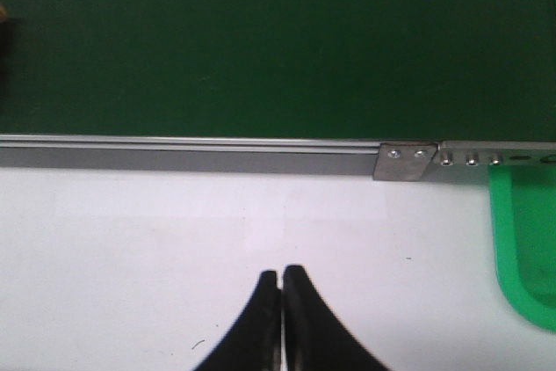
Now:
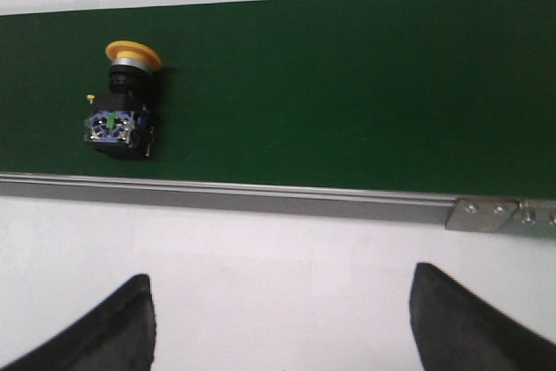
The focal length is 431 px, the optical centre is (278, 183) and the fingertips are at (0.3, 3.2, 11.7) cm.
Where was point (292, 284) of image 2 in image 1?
[224, 241]
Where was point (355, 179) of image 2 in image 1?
[282, 128]
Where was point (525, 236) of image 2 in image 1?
[447, 183]
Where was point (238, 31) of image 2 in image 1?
out of view
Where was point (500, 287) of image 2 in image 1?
[423, 232]
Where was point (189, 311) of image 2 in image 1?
[117, 275]
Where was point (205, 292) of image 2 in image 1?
[133, 254]
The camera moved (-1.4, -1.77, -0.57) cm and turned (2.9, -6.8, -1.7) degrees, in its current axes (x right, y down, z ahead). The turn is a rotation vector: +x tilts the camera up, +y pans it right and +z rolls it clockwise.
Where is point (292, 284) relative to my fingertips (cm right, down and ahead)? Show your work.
Same point in image 1: (224, 241)
Lens distortion: small
Without the rotation = (224, 241) rotated by (-2.9, 6.8, 1.7) degrees = (273, 262)
Disparity in y = 262 − 284 = -22 px
Pixels from centre = 262 − 183 = 79 px
Depth = (focal length × move down − pixels from centre × move ahead) ÷ disparity = (431 × (-1.77) − 79 × (-0.57)) ÷ (-22) = (-762.87 − (-45.03)) ÷ (-22) = -717.84 ÷ (-22) = 32.6 cm
Right of the camera = (x − centre x) × depth ÷ focal length = (292 − 278) × 32.6 ÷ 431 = 1.1 cm
Down from the camera = (y − centre y) × depth ÷ focal length = (284 − 183) × 32.6 ÷ 431 = 7.6 cm
From the fingertips = (right, down, depth) − fingertips = (1.1, 7.6, 32.6) − (0.3, 3.2, 11.7) = (0.8, 4.4, 20.9) cm
Would closing now pinch that exact spot? no
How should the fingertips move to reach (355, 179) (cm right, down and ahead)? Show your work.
Same point in image 1: (282, 128)
Lens distortion: small
Without the rotation = (282, 128) rotated by (-2.9, 6.8, 1.7) degrees = (335, 151)
Disparity in y = 151 − 179 = -28 px
Pixels from centre = 151 − 183 = -32 px
Depth = (focal length × move down − pixels from centre × move ahead) ÷ disparity = (431 × (-1.77) − (-32) × (-0.57)) ÷ (-28) = (-762.87 − 18.24) ÷ (-28) = -781.11 ÷ (-28) = 27.9 cm
Right of the camera = (x − centre x) × depth ÷ focal length = (355 − 278) × 27.9 ÷ 431 = 5.0 cm
Down from the camera = (y − centre y) × depth ÷ focal length = (179 − 183) × 27.9 ÷ 431 = -0.3 cm
From the fingertips = (right, down, depth) − fingertips = (5.0, -0.3, 27.9) − (0.3, 3.2, 11.7) = (4.7, -3.5, 16.2) cm
Would closing now pinch that exact spot? no
